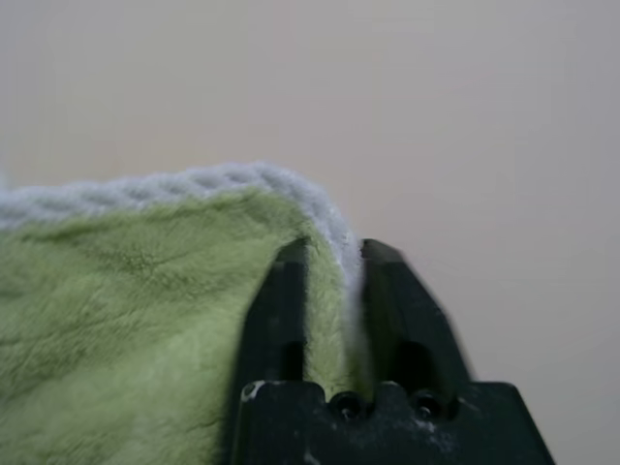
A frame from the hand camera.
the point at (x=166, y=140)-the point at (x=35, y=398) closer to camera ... The point at (x=35, y=398).
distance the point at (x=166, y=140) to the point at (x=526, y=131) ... 12.8 centimetres.
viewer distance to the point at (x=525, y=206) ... 12.0 centimetres.
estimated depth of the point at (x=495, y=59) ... 14.3 centimetres.
